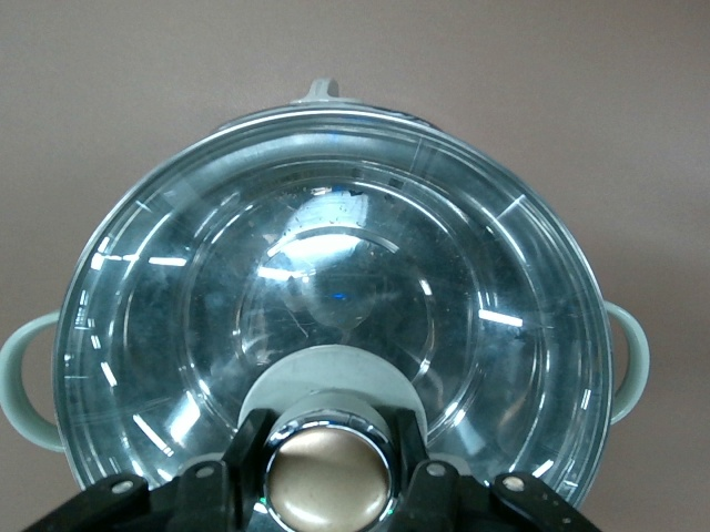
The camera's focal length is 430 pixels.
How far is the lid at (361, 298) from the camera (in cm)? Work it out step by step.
Physical span ≈ 22.6 cm
Edges: (70, 288), (601, 308)
Apparent span = √((601 - 70)² + (308 - 288)²) = 531 px
Distance = focal length · physical span / apparent span = 430 · 22.6 / 531 = 18.3 cm
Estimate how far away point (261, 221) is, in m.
0.198
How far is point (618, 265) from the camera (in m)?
0.323
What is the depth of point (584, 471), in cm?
19.3
